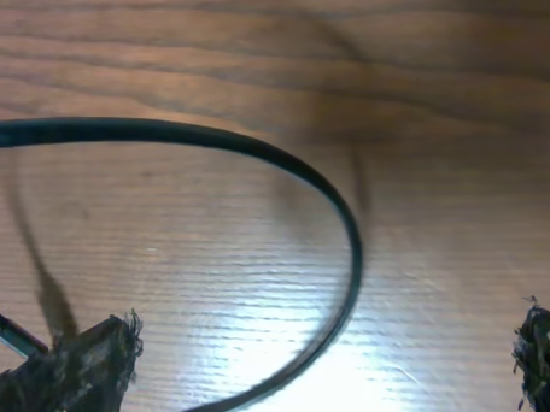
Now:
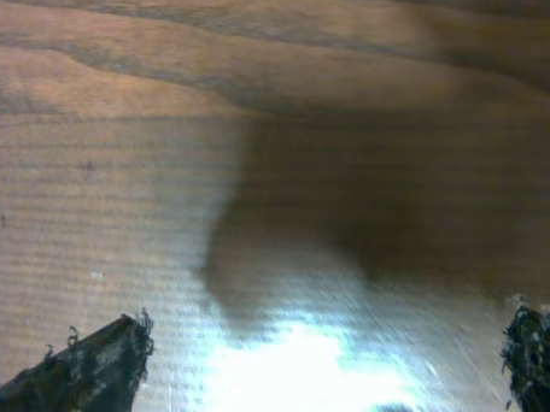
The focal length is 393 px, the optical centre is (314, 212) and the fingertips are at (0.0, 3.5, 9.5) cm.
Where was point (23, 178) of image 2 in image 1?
[101, 184]
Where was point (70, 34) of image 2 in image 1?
[136, 86]
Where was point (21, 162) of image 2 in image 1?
[100, 172]
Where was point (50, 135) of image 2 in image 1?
[120, 153]
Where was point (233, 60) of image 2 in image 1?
[245, 100]
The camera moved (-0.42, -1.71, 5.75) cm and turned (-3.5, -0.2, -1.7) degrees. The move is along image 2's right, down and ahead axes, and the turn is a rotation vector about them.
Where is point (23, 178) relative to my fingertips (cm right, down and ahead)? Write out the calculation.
Same point in image 1: (101, 184)
Lens distortion: small
Without the rotation = (101, 184) rotated by (3.5, 0.2, 1.7) degrees = (103, 153)
Parallax in x = 103 - 23 = 80 px
Pixels from centre = 103 - 314 = -211 px
Depth = (focal length * move right - pixels from centre * move ahead) / parallax = (393 * (-0.42) - (-211) * 5.75) / 80 = (-165.06 - (-1213.25)) / 80 = 1048.19 / 80 = 13.1 cm
Right of the camera ~ -9.9 cm
Down from the camera ~ -1.1 cm
From the fingertips = (right, down, depth) - fingertips = (-9.9, -1.1, 13.1) - (0.0, 3.5, 9.5) = (-9.9, -4.6, 3.6) cm
Is that point where the fingertips would close? no
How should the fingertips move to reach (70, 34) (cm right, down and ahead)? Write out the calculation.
Same point in image 1: (136, 86)
Lens distortion: small
Without the rotation = (136, 86) rotated by (3.5, 0.2, 1.7) degrees = (138, 54)
Parallax in x = 138 - 70 = 68 px
Pixels from centre = 138 - 314 = -176 px
Depth = (focal length * move right - pixels from centre * move ahead) / parallax = (393 * (-0.42) - (-176) * 5.75) / 68 = (-165.06 - (-1012)) / 68 = 846.94 / 68 = 12.5 cm
Right of the camera = (x - centre x) * depth / focal length = (70 - 314) * 12.5 / 393 = -7.8 cm
Down from the camera = (y - centre y) * depth / focal length = (34 - 212) * 12.5 / 393 = -5.7 cm
From the fingertips = (right, down, depth) - fingertips = (-7.8, -5.7, 12.5) - (0.0, 3.5, 9.5) = (-7.8, -9.2, 3.0) cm
Is that point where the fingertips would close? no
